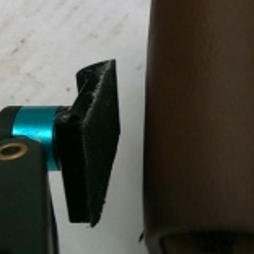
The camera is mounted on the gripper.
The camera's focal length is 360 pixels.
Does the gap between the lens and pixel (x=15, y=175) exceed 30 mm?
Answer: yep
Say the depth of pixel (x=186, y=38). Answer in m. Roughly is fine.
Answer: 0.09 m
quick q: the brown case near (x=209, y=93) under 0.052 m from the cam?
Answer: nope
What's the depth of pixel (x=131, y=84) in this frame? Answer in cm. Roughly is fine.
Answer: 18 cm
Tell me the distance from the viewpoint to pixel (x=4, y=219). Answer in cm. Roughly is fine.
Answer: 6 cm
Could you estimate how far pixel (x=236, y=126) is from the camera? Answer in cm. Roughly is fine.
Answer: 8 cm
